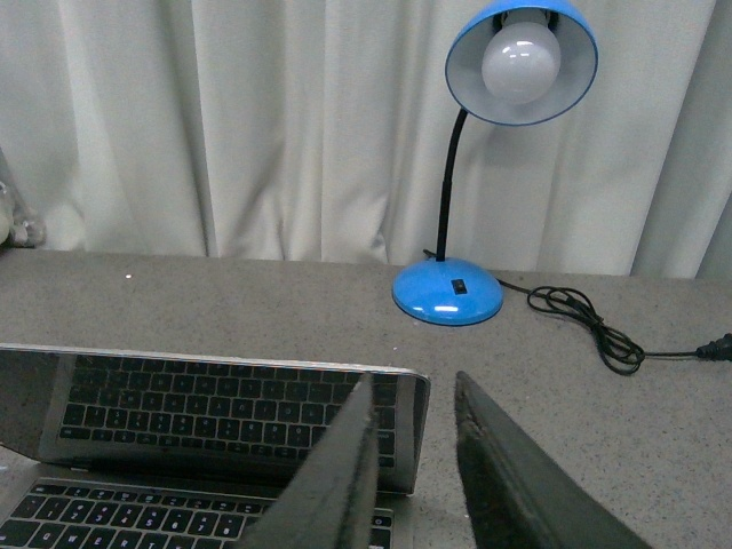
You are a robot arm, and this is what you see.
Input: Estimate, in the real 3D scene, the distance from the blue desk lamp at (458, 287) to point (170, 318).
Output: About 35.3 cm.
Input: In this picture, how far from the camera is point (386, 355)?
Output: About 49.7 cm.
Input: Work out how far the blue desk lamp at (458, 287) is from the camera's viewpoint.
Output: About 55.2 cm.
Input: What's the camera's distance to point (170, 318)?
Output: About 55.8 cm.
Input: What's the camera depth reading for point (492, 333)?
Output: About 52.8 cm.
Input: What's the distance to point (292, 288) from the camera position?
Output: About 61.7 cm.
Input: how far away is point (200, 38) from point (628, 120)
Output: About 51.6 cm.
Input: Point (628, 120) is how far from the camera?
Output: About 54.5 cm.
